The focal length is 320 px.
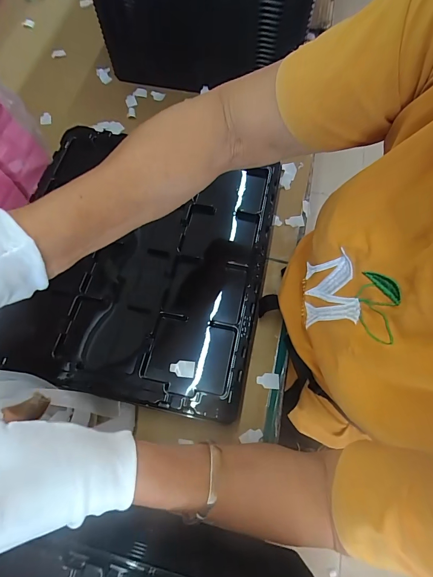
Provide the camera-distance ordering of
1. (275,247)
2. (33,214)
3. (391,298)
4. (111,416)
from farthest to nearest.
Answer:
1. (275,247)
2. (111,416)
3. (391,298)
4. (33,214)

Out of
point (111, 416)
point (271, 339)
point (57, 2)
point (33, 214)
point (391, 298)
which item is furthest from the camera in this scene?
point (57, 2)

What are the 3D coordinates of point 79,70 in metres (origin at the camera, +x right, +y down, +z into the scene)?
(-0.286, -0.457, 0.679)

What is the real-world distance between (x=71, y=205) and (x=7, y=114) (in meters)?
0.317

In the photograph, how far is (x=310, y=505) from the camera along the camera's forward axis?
0.880ft

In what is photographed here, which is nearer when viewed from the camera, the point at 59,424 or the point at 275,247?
the point at 59,424

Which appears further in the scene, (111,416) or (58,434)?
(111,416)

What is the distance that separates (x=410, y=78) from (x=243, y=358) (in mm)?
279

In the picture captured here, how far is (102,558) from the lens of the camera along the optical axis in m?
0.211

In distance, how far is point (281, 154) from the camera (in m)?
0.298

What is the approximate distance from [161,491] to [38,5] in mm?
749

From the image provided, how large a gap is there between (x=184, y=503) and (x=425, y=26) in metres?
0.328

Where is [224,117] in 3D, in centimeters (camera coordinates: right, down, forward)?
(0.7, -14.6, 27.6)

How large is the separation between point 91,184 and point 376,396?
24.9 cm

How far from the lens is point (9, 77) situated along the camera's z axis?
2.107ft

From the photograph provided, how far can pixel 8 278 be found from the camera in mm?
173

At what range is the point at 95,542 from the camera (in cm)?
22.1

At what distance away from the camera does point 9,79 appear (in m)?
0.646

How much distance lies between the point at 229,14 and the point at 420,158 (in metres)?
0.469

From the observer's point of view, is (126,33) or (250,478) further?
(126,33)

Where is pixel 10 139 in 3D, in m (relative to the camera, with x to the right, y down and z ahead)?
(-0.269, -0.194, 0.422)

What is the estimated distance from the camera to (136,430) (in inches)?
14.29

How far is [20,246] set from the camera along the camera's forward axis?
173 mm
